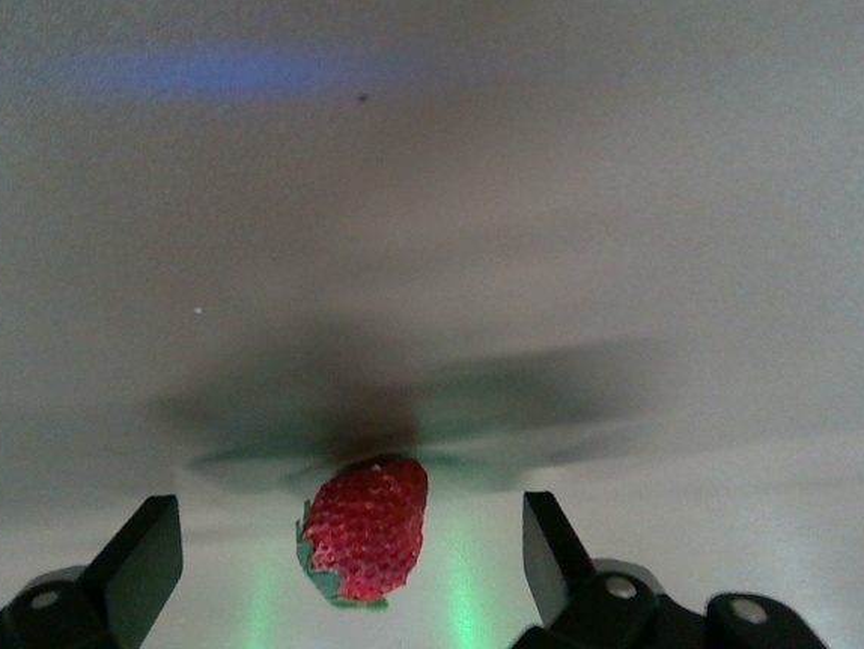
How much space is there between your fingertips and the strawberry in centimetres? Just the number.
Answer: 3.0
